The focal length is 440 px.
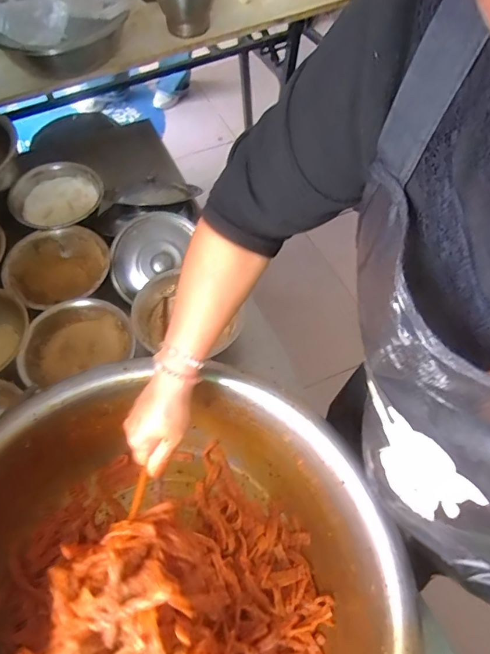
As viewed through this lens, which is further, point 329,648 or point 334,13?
point 334,13

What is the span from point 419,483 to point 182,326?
270mm

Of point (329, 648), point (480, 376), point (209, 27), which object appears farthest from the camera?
point (209, 27)

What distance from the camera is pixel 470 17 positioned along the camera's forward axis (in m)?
0.202

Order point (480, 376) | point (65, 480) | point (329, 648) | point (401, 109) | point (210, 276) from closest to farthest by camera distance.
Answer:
point (480, 376)
point (401, 109)
point (210, 276)
point (329, 648)
point (65, 480)

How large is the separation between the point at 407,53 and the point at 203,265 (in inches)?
10.95

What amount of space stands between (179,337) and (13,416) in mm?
252

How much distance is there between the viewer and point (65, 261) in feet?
2.786

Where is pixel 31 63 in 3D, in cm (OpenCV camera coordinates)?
(-42.9, -52.3, 87.3)

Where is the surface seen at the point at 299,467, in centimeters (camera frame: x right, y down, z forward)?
(7.4, 19.6, 61.1)

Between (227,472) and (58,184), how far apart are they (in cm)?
70.4

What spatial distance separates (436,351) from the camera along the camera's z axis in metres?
0.210

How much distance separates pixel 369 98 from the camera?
9.47 inches

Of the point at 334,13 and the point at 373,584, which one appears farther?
the point at 334,13

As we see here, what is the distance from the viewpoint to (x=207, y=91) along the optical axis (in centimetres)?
224.0

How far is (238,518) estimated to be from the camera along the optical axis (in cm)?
63.0

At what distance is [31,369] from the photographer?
70.2 centimetres

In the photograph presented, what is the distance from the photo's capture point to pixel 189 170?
6.730ft

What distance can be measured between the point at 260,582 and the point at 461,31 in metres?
0.600

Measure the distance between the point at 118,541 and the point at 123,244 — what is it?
0.526m

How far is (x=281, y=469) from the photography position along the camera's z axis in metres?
0.645

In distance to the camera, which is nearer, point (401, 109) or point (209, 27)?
point (401, 109)

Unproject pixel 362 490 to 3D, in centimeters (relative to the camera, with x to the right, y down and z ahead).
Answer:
(13.4, 18.8, 51.0)
